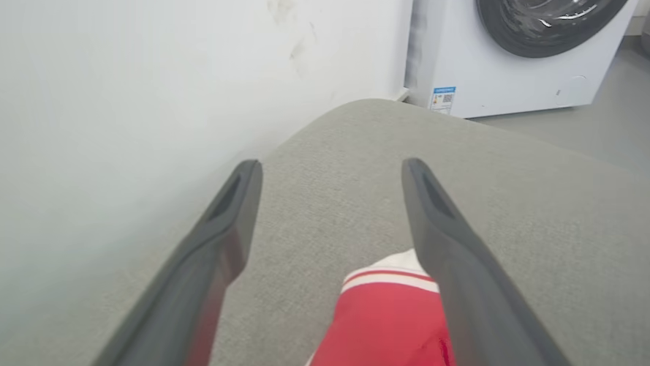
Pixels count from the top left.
what depth is the washing machine at (537, 75) at
Use m. Round it. Just the number. -> 1.03
Camera-to-spot at pixel (437, 317) range (m)? Round it. Just the number. -> 0.20
What is the depth value of the spot at pixel (226, 117) (m)? Round it. Just the number. -> 0.56
How far back from the lens is the spot at pixel (479, 134) (m)? Round it. Just the number. -> 0.44
farther from camera: the spot at pixel (501, 113) than the spot at pixel (374, 200)? Reply YES or NO. -> YES
Distance of the spot at pixel (501, 113) relative to the washing machine at (537, 75) (m)? Round it. Just the number. -> 0.16
How far away does the spot at pixel (5, 196) sit from the point where this was shot (m)? Round it. Just the number. -> 0.36
